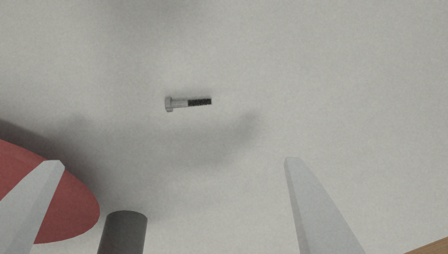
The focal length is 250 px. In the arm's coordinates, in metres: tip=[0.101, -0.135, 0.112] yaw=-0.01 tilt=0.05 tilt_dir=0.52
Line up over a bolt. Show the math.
Bolt: at (185, 103)
Going straight down, the gripper lands at: (180, 91)
Offset right in the image ~ 0.003 m
Offset up in the image ~ -0.004 m
Image right, in the arm's axes = (cos(yaw), sin(yaw)) = (cos(-0.01), sin(-0.01)) = (1.000, -0.010)
Image up, in the arm's axes = (-sin(yaw), cos(yaw)) = (0.010, 1.000)
Move = offset right * image right + offset up * image up = 0.003 * (1.000, -0.010) + (-0.004) * (0.010, 1.000) = (0.003, -0.004) m
New position = tip + move = (0.101, -0.135) + (0.003, -0.004) = (0.104, -0.139) m
Distance to move = sqrt(0.003**2 + (-0.004)**2) = 0.005 m
Already lined up (within 0.02 m)? 0.005 < 0.02, so yes
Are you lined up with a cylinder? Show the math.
Cylinder: at (123, 233)
Going straight down, the gripper lands at: (180, 91)
Offset right in the image ~ -0.073 m
Offset up in the image ~ -0.158 m
Image right, in the arm's axes = (cos(yaw), sin(yaw)) = (cos(-0.01), sin(-0.01)) = (1.000, -0.010)
Image up, in the arm's axes = (-sin(yaw), cos(yaw)) = (0.010, 1.000)
Move = offset right * image right + offset up * image up = -0.073 * (1.000, -0.010) + (-0.158) * (0.010, 1.000) = (-0.075, -0.157) m
New position = tip + move = (0.101, -0.135) + (-0.075, -0.157) = (0.026, -0.292) m
Distance to move = sqrt((-0.075)**2 + (-0.157)**2) = 0.174 m
Lined up (within 0.02 m)? 0.174 >= 0.02, so no
